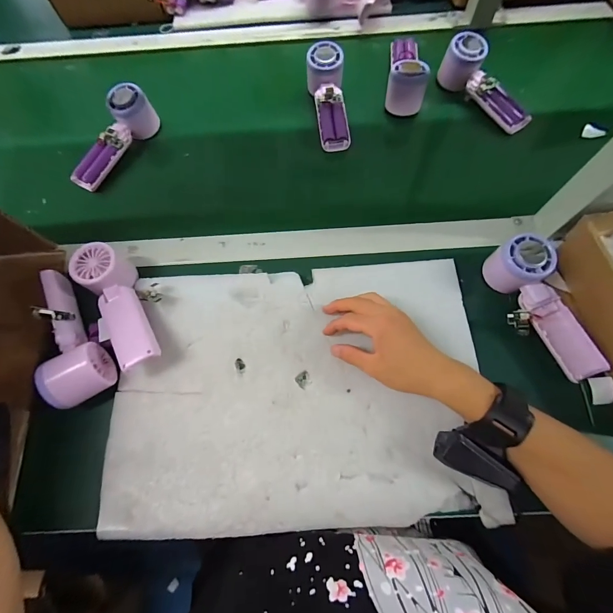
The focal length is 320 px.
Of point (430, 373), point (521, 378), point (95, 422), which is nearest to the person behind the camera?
point (430, 373)

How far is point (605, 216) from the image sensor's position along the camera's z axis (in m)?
0.350

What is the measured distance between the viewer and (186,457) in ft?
1.108

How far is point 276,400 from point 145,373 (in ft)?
0.505

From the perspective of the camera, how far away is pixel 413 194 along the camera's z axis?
1.817 ft

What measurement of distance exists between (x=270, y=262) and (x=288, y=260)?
0.97 inches

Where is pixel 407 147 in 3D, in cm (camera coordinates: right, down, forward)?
(17.0, -26.7, 54.1)

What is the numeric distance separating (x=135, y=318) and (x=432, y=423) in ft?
1.121

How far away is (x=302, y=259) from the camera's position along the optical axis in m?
0.418

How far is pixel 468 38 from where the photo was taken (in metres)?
0.485

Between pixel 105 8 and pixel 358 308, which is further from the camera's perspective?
pixel 105 8

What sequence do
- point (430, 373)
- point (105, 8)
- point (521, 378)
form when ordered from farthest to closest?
point (105, 8) → point (521, 378) → point (430, 373)

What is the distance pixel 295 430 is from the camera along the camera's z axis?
0.345 meters

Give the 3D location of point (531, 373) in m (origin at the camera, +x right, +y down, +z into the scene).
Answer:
(0.246, 0.073, 0.352)

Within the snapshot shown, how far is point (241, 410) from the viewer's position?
35.3cm

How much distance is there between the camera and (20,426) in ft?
1.155

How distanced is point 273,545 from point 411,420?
17.8 cm

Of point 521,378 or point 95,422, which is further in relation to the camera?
point 95,422

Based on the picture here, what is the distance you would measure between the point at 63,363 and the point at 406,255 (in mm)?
407

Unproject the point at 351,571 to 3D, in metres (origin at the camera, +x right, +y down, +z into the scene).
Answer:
(0.034, 0.198, 0.242)

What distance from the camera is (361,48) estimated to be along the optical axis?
0.563 m

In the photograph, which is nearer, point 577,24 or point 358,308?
point 358,308

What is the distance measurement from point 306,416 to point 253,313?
135mm
